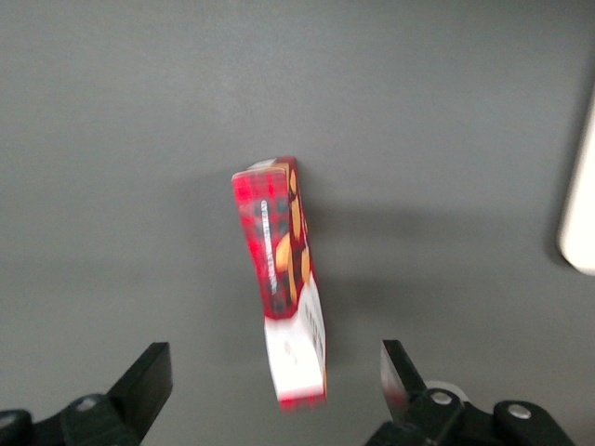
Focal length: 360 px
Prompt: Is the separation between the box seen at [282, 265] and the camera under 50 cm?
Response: yes

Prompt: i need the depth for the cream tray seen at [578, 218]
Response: 37.2 cm

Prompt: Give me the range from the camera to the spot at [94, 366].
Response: 42.8 cm

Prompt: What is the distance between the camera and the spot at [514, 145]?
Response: 35.7 cm

